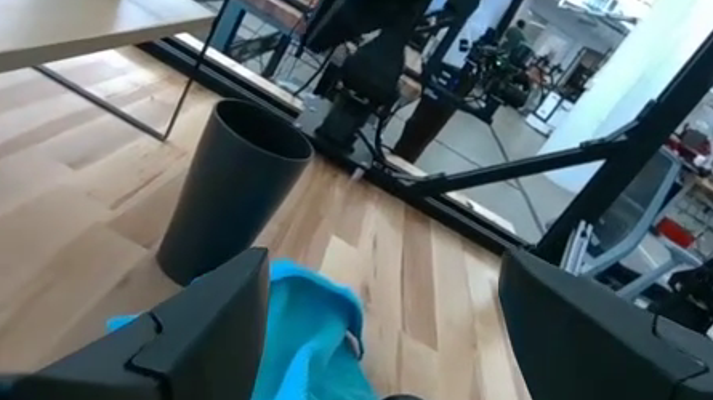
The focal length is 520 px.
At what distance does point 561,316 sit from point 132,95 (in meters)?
0.622

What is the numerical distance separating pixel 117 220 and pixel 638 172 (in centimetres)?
68.8

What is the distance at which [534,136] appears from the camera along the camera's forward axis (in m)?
4.456

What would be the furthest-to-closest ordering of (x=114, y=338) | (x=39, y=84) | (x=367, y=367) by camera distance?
(x=39, y=84) > (x=367, y=367) > (x=114, y=338)

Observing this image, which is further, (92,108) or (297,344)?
(92,108)

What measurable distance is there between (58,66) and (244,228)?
362mm

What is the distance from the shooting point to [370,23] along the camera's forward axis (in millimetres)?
433

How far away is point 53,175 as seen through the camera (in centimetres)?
41.6

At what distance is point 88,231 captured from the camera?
38.6 centimetres

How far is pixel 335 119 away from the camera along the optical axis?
76.3 centimetres

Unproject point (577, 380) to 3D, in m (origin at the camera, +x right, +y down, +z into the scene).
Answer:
(0.033, 0.027, 0.078)

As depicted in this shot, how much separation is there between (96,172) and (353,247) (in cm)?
27.3

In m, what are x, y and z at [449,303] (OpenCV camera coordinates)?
(0.105, 0.117, 0.597)

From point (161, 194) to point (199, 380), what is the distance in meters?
0.436

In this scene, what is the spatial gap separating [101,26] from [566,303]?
0.332m

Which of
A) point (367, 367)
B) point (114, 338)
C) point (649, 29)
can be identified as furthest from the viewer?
point (649, 29)

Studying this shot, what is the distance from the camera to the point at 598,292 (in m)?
0.084

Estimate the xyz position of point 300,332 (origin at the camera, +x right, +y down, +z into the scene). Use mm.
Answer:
(-38, 88, 349)

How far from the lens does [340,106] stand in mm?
756

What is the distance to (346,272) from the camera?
0.536 meters

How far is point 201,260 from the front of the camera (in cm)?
38.3

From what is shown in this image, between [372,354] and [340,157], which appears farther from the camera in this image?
[340,157]

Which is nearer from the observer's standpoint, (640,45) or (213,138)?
(213,138)
